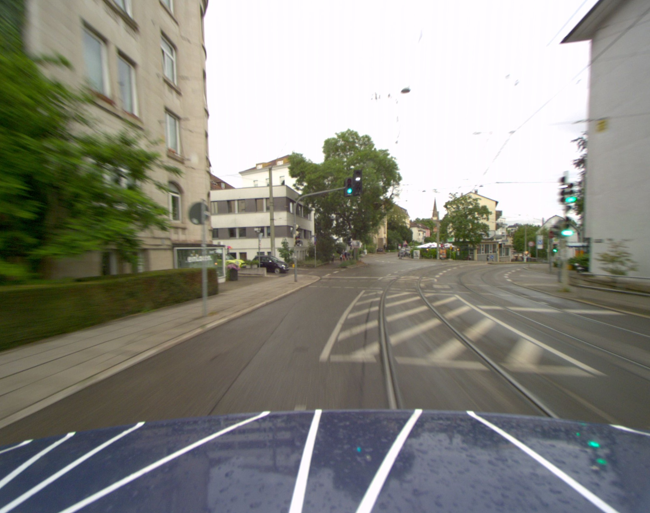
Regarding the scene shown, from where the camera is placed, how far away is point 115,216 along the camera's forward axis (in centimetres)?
779

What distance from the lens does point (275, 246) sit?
31948 millimetres

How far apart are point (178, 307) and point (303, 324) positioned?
15.4 ft

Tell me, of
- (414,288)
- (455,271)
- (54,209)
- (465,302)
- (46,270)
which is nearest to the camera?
(46,270)

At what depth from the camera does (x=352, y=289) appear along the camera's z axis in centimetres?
1386

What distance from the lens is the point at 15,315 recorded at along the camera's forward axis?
4.92 m

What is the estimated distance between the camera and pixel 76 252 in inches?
251

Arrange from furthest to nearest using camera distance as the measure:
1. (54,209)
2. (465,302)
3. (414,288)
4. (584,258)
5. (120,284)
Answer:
1. (584,258)
2. (414,288)
3. (465,302)
4. (54,209)
5. (120,284)

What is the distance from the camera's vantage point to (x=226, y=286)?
1660 centimetres

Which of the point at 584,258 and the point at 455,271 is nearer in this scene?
the point at 455,271

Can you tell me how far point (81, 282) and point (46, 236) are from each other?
2.24 meters

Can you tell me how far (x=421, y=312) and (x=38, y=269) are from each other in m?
9.77

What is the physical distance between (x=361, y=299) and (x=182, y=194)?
11.7 metres

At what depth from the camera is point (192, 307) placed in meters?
9.54

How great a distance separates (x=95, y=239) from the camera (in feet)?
22.2

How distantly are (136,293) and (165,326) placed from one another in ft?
5.16

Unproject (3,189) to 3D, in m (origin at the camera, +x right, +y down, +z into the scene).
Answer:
(-6.14, -1.28, 5.56)

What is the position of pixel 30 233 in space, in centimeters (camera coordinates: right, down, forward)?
(-772, -60, 764)

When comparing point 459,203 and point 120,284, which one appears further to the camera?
point 459,203

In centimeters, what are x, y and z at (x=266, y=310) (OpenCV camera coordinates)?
(-188, 176, 955)

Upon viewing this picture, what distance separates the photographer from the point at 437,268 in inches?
1146

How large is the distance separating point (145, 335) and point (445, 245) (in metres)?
55.6
